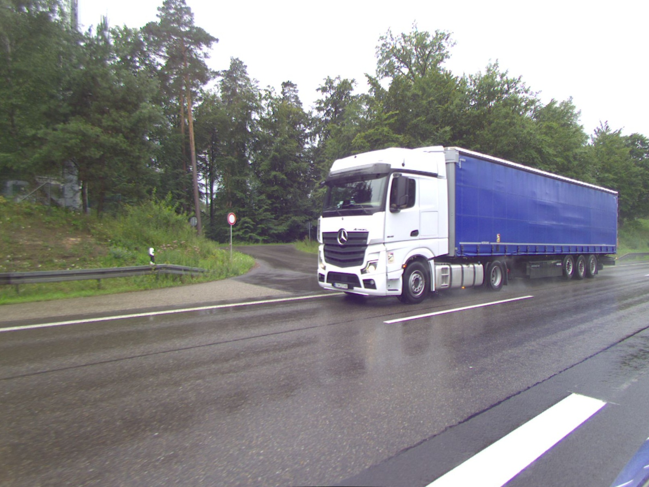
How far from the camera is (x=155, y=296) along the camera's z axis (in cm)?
1149

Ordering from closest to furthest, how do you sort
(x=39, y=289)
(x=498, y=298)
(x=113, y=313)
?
(x=113, y=313) → (x=498, y=298) → (x=39, y=289)

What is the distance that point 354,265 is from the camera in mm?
9953

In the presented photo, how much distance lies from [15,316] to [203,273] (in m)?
7.63

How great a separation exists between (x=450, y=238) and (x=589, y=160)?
124ft

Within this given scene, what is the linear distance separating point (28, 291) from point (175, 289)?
3.80m

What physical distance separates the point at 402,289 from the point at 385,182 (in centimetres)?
350

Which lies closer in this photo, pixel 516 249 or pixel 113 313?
pixel 113 313

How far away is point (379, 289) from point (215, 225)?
166 feet

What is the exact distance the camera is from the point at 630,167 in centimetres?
4748

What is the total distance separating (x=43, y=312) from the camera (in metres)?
8.71

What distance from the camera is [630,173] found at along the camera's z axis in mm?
47433

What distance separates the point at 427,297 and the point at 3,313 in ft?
30.7

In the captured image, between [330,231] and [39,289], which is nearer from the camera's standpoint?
[330,231]

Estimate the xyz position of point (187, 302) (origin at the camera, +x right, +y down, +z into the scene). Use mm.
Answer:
(-3365, 1389, 10072)

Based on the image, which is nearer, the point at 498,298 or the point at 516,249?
the point at 498,298

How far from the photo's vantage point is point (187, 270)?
50.4 ft

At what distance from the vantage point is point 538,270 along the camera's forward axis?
1234 centimetres

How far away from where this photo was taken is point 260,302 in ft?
32.4

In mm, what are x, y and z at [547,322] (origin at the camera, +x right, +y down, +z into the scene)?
(7890, 2694, 13979)

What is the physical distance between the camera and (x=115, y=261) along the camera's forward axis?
14716mm

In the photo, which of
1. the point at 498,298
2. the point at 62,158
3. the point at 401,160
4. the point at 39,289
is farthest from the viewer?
the point at 62,158

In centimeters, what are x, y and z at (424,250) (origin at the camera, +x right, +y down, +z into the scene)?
(251, 17, 995)
